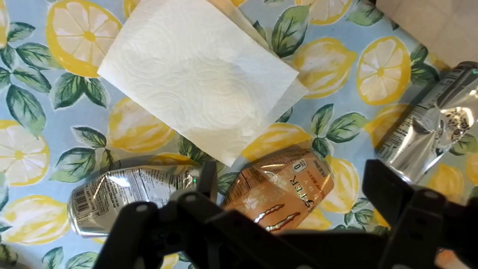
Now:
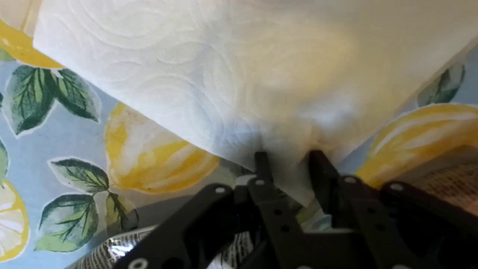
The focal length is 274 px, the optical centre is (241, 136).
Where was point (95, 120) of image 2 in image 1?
[105, 107]
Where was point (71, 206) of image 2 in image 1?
[80, 154]
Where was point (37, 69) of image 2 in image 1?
[76, 76]
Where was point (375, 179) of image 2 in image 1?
[251, 156]
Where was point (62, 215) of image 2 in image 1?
[72, 159]
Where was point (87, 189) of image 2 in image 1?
[92, 145]
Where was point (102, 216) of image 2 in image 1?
[98, 162]
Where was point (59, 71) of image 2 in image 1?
[89, 78]
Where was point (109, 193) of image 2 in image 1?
[105, 149]
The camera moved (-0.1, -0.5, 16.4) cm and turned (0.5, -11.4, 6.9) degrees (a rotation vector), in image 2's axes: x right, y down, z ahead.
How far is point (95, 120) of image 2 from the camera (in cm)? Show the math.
Same point in image 1: (105, 107)
Lens distortion: small
Corrected for the turn = (105, 107) rotated by (-0.5, 11.4, -6.9) degrees = (165, 124)
Shift in x = 165 - 95 = 70 px
Pixels from centre = 165 - 241 = -76 px
Depth = (focal length * move right - pixels from centre * move ahead) / shift = (274 * (-0.1) - (-76) * 16.4) / 70 = (-27.4 - (-1246.4)) / 70 = 1219 / 70 = 17.4 cm
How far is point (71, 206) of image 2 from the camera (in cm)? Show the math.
Same point in image 1: (80, 154)
Lens distortion: small
Corrected for the turn = (80, 154) rotated by (-0.5, 11.4, -6.9) degrees = (149, 169)
Shift in x = 149 - 71 = 78 px
Pixels from centre = 149 - 241 = -92 px
Depth = (focal length * move right - pixels from centre * move ahead) / shift = (274 * (-0.1) - (-92) * 16.4) / 78 = (-27.4 - (-1508.8)) / 78 = 1481.4 / 78 = 19.0 cm
